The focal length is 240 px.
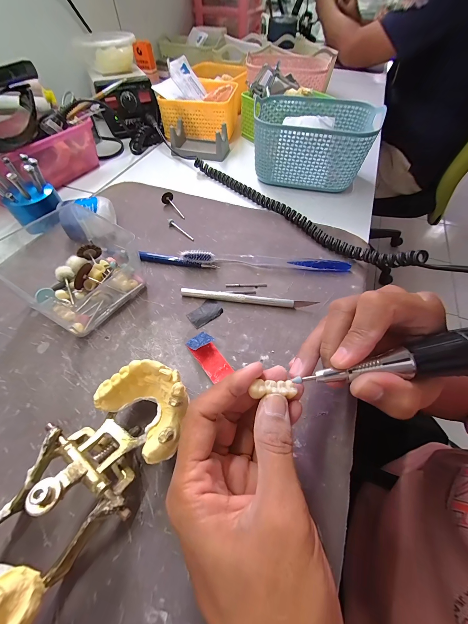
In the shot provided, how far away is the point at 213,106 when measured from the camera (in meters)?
0.408

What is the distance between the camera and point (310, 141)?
309 millimetres

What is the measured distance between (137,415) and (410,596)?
0.316 m

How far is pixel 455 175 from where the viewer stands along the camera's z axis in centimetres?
88.5

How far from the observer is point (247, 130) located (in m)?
0.460

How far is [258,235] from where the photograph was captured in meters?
0.305

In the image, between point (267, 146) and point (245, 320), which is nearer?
point (245, 320)

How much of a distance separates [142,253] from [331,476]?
27.0 cm

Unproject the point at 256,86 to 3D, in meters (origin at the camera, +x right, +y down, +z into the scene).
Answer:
(0.039, -0.390, 0.410)

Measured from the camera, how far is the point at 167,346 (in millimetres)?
217

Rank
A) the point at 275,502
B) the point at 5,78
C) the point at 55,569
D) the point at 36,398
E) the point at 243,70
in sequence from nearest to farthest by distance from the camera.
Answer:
the point at 275,502 < the point at 55,569 < the point at 36,398 < the point at 5,78 < the point at 243,70

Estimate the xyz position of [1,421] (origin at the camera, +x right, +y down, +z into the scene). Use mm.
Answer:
(-177, 83, 180)

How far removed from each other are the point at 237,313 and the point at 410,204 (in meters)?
1.151

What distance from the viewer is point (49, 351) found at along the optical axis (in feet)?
0.700

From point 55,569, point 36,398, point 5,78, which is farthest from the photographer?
point 5,78

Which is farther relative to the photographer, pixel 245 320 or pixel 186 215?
pixel 186 215

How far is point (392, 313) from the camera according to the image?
130 millimetres

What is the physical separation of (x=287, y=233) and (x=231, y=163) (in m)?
0.218

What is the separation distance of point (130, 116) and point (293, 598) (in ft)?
2.090

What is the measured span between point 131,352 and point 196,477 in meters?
0.129

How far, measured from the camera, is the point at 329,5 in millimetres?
803

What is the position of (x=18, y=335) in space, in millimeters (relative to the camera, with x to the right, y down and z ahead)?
(-201, 22, 222)

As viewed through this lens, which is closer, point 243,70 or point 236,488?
point 236,488
